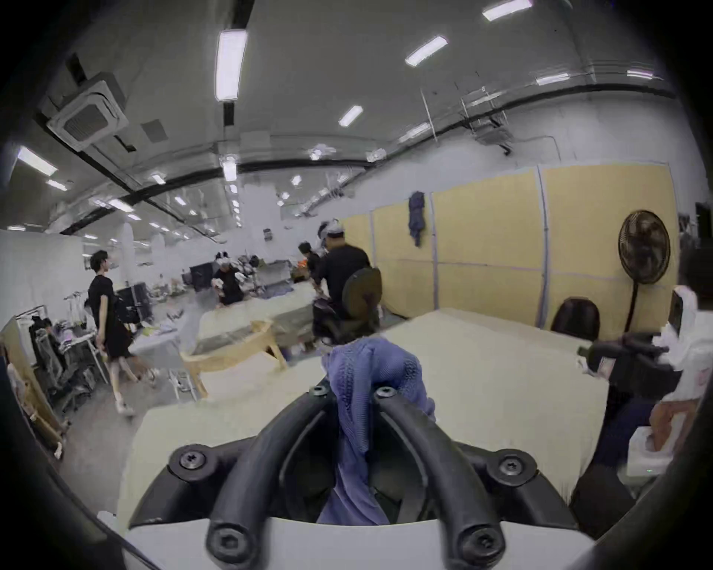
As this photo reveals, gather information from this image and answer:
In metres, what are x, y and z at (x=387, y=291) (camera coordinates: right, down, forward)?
(0.371, 0.064, 2.578)

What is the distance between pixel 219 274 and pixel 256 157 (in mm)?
4764

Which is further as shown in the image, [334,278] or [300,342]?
[300,342]

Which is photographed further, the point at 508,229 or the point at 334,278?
the point at 334,278

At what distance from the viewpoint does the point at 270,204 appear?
5883 mm

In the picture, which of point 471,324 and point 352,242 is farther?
point 352,242

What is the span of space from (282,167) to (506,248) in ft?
20.20

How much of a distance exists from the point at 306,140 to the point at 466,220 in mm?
7480

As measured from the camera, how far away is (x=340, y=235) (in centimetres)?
166.5

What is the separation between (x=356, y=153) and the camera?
7.21 meters

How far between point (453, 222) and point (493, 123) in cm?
429.0

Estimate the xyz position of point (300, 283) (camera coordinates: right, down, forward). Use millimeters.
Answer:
(-875, -40, 3232)

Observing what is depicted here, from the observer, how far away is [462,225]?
1502 mm

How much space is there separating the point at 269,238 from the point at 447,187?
5626 mm

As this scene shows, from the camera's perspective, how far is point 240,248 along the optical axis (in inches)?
246.97

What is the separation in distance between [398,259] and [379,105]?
6.14 m

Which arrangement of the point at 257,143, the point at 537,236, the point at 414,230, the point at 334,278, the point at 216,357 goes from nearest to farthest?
the point at 216,357, the point at 537,236, the point at 334,278, the point at 414,230, the point at 257,143

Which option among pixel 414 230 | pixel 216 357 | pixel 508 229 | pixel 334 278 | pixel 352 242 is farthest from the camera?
pixel 352 242

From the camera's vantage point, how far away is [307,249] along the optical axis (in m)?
3.61

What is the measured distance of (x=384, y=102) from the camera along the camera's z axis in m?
4.93

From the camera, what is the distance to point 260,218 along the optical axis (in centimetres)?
575.4

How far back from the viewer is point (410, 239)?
2.05 meters

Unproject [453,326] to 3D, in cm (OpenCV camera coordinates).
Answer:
(55.6, 23.5, 112.2)
